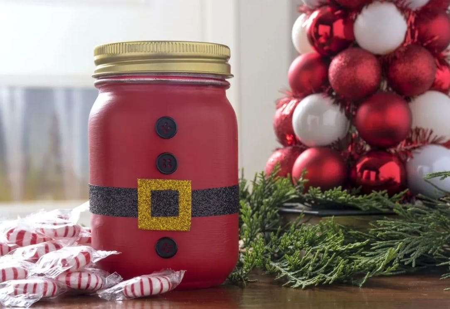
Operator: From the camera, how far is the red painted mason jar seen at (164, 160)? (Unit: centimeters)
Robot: 47.7 cm.
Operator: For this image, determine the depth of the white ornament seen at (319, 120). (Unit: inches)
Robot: 24.5 in.
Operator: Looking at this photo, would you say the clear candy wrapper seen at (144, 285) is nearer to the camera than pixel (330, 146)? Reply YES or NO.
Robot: YES.
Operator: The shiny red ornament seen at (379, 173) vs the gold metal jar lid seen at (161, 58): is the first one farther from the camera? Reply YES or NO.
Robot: YES.
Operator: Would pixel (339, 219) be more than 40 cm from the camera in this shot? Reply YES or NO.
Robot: YES.
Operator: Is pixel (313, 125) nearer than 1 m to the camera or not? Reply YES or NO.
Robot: YES.
